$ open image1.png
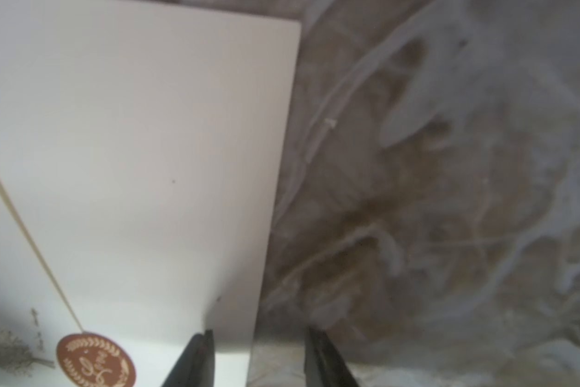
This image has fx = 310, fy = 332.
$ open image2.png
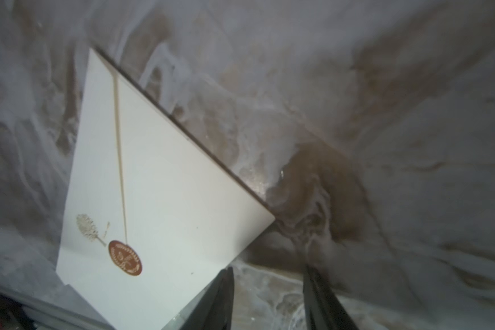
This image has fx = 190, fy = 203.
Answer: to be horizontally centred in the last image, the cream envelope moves right.
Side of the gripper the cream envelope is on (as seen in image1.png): left
